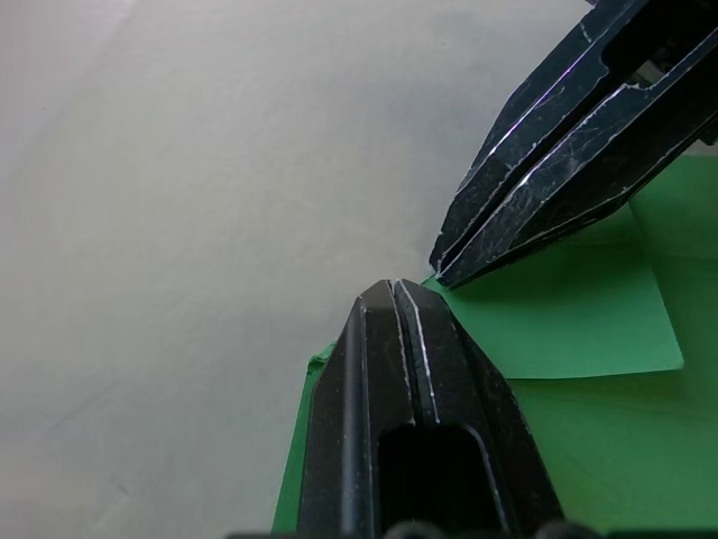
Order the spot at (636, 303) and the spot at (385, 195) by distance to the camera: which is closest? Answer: The spot at (636, 303)
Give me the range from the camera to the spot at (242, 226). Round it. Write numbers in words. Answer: Eleven centimetres
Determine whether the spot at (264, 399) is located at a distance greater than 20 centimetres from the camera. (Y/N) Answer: N
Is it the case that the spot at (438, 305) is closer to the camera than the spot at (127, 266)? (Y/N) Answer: Y
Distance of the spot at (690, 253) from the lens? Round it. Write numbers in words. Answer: Ten centimetres
